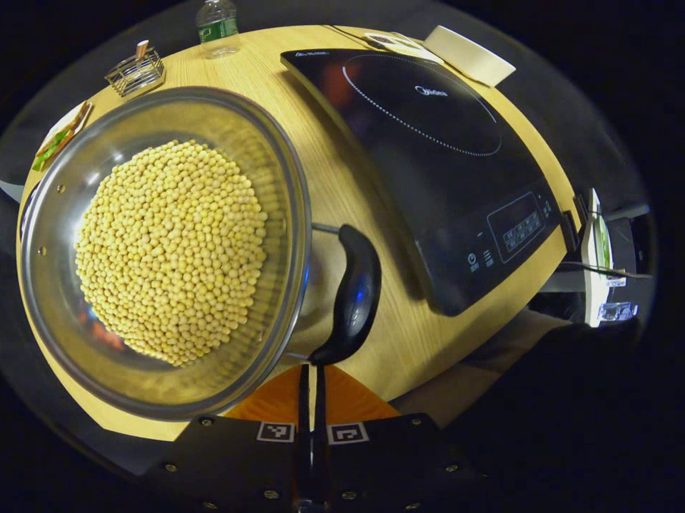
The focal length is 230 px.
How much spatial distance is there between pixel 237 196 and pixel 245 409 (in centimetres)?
15.4

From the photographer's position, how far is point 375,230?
0.182 meters

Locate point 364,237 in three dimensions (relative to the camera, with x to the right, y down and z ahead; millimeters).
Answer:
(10, -10, 107)

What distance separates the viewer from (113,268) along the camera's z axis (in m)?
0.114

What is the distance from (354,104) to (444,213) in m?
0.120

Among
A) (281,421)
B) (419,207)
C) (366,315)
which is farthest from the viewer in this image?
(419,207)

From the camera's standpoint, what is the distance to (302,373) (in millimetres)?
112

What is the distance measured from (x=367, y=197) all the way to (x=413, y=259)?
7.3 centimetres

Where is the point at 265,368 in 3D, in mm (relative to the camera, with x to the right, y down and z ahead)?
(-35, 61, 92)

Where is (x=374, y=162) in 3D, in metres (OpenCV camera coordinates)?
(0.023, -0.072, 0.141)

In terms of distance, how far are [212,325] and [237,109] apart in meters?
0.173

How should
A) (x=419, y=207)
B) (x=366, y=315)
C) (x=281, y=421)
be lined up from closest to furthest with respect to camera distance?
(x=281, y=421) < (x=366, y=315) < (x=419, y=207)

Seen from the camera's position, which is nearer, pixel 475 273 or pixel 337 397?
pixel 337 397

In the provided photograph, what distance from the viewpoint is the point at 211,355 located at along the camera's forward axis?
0.437 ft

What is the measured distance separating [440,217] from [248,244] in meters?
0.135

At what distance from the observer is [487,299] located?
20.3cm

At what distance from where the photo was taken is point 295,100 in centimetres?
18.5

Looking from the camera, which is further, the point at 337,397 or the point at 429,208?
the point at 429,208

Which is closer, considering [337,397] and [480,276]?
[337,397]

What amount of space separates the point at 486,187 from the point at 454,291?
0.336 ft

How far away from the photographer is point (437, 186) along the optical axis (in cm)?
14.7

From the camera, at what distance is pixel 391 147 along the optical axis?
0.476 ft

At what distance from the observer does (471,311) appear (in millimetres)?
197
